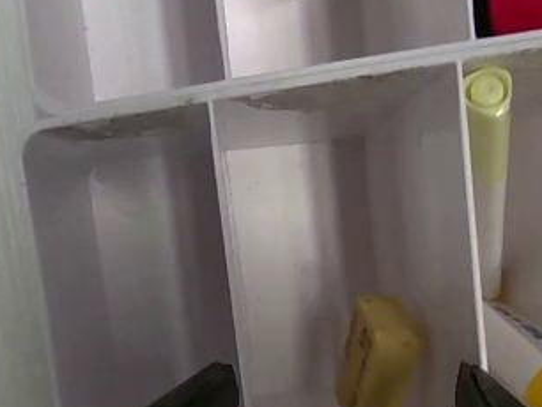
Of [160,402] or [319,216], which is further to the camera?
[319,216]

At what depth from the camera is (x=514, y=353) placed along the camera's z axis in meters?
0.172

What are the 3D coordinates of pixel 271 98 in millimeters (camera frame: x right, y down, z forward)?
(1, -24, 164)

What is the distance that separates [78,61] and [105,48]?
0.011 meters

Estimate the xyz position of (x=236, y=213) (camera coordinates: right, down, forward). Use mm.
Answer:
(-11, 4, 250)

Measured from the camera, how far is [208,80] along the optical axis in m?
0.253

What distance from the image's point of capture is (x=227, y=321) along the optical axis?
0.247 meters

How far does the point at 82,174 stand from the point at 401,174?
102 millimetres

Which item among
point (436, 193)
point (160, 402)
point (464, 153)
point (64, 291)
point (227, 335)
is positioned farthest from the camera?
point (227, 335)

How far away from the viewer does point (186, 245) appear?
0.248 m

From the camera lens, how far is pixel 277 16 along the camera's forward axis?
10.04 inches

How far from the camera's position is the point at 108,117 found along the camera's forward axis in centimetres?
17.3

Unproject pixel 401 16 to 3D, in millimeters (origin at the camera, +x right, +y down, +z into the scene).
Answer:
(36, -51, 196)

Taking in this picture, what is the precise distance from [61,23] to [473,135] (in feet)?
0.488

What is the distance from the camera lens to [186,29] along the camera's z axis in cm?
25.4

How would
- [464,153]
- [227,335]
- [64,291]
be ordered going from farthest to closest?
[227,335] → [64,291] → [464,153]

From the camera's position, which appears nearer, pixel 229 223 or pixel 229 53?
pixel 229 223

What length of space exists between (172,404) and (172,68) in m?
0.159

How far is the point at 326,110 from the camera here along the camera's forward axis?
0.613ft

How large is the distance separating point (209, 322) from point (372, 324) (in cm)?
8.7

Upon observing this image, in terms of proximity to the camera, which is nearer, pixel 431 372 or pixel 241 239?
pixel 431 372

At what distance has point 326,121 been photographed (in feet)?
0.672

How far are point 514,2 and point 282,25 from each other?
0.337 feet
